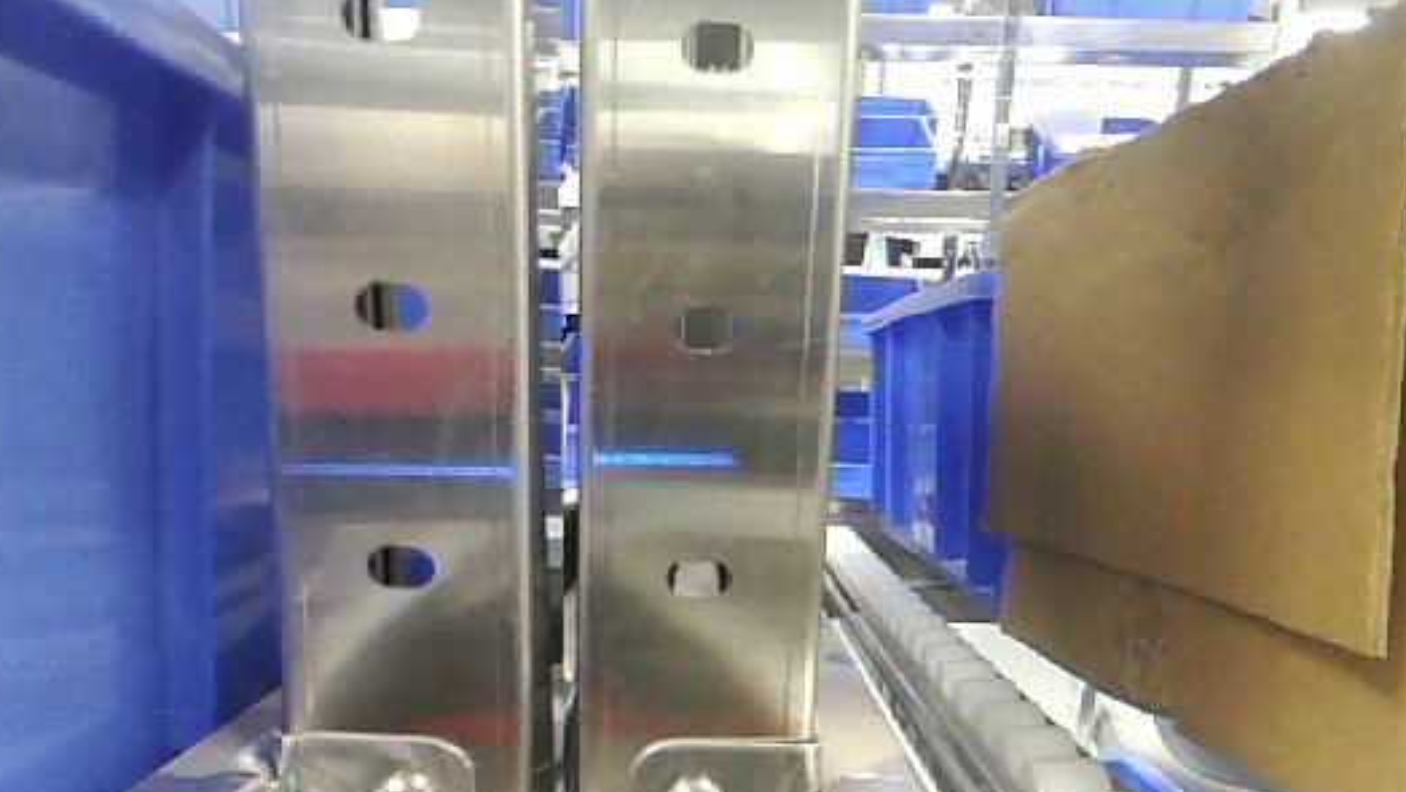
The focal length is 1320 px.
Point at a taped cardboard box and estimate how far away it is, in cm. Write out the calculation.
Location: (1270, 476)
Opposite edges: (1269, 71), (1269, 779)
Apparent size = 779 - 71 = 708 px
Physical size ≈ 19.7 cm
Distance = focal length × physical size / apparent size = 1320 × 19.7 / 708 = 36.7 cm
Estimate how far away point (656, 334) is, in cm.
24.1
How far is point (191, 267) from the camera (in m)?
0.288
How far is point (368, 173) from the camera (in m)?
0.219
